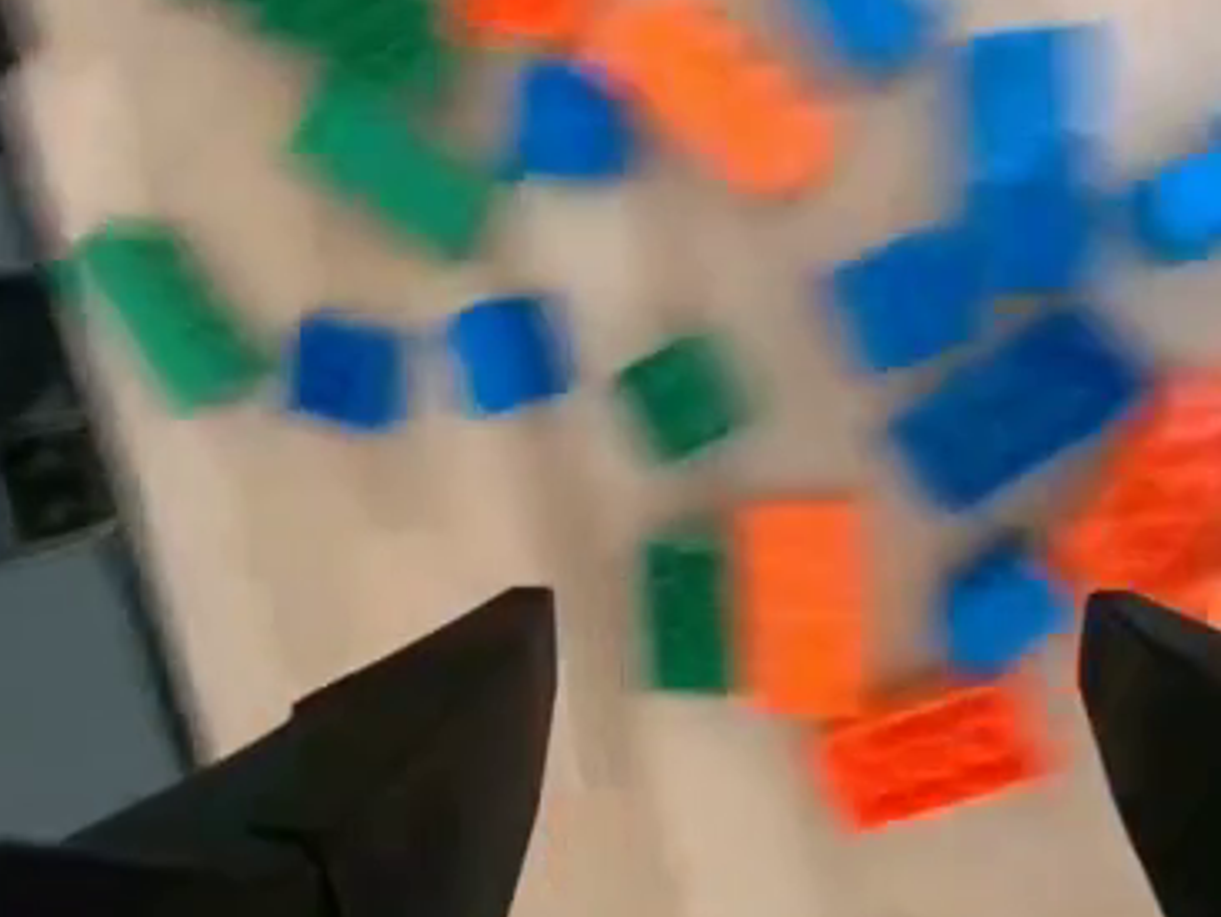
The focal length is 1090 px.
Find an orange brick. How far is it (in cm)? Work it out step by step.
Position in the image: (798, 535)
Edge pixels: (800, 498), (800, 715)
Size in pixels = 715 - 498 = 217 px
Actual size ≈ 6.4 cm
Distance = focal length × actual size / size in pixels = 1090 × 6.4 / 217 = 32.1 cm
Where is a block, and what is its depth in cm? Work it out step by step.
Position in the image: (1029, 401)
Edge pixels: (915, 476), (1115, 342)
Size in pixels = √((1115 - 915)² + (476 - 342)²) = 241 px
Actual size ≈ 6.2 cm
Distance = focal length × actual size / size in pixels = 1090 × 6.2 / 241 = 28.0 cm
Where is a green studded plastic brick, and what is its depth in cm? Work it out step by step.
Position in the image: (138, 265)
Edge pixels: (110, 225), (229, 399)
Size in pixels = √((229 - 110)² + (399 - 225)²) = 211 px
Actual size ≈ 6.8 cm
Distance = focal length × actual size / size in pixels = 1090 × 6.8 / 211 = 35.1 cm
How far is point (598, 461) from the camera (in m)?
0.34
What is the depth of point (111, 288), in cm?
34.9
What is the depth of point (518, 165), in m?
0.31
